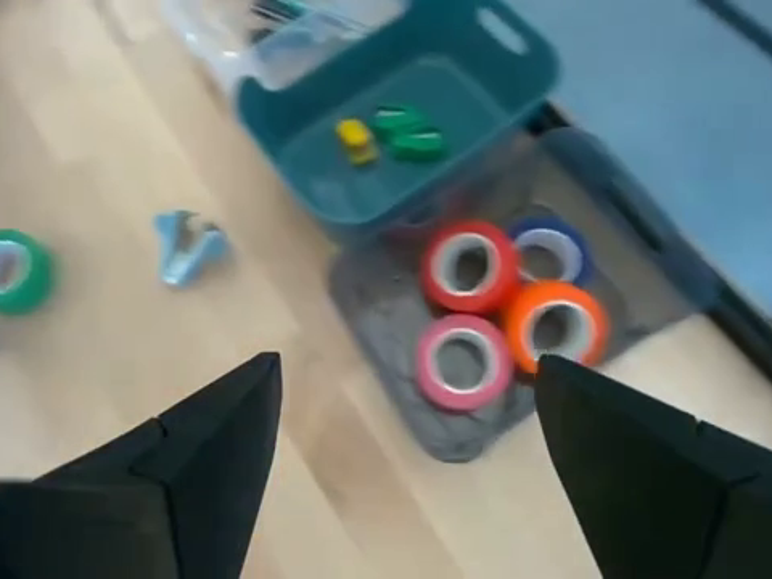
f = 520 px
Along the approach direction, how far must the gripper still advance to reach the green tape near (x=5, y=272), in centimeters?
Around 27.6 centimetres
Left of the end effector or right of it, where's the green tape near (x=5, y=272)?
Left
